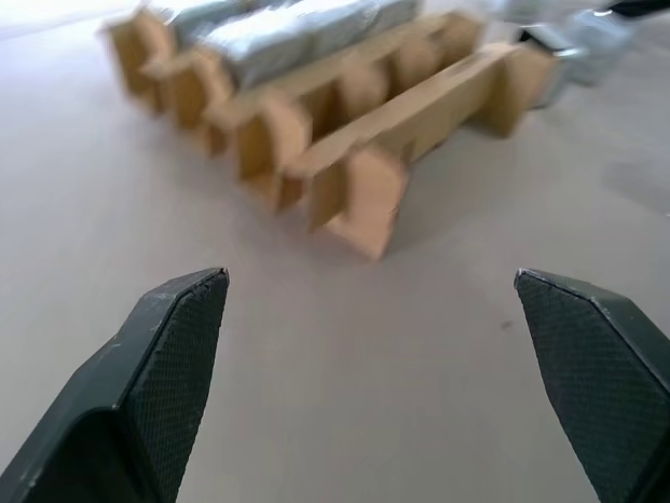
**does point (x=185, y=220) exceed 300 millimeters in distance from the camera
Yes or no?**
no

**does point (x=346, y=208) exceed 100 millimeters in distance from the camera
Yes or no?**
yes

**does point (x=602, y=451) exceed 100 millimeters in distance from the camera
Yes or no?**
no

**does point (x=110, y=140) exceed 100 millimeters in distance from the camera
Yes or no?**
yes

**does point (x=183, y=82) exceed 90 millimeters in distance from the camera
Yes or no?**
yes

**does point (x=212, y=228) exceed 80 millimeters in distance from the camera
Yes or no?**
yes

